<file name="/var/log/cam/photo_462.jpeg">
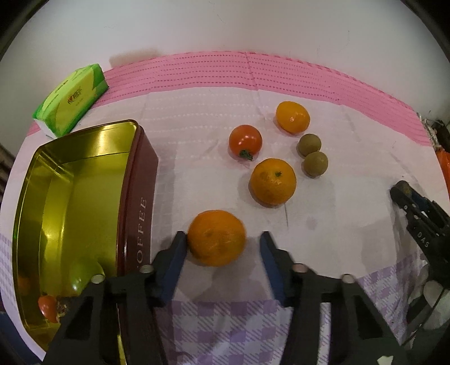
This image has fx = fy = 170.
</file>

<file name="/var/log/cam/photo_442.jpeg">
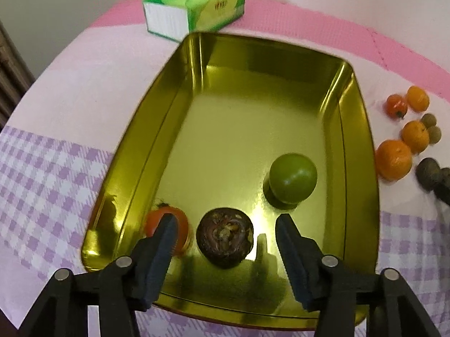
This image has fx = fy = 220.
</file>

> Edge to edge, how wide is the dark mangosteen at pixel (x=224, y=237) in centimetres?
3.8 cm
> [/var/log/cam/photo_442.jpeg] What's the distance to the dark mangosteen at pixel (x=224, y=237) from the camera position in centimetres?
12.8 cm
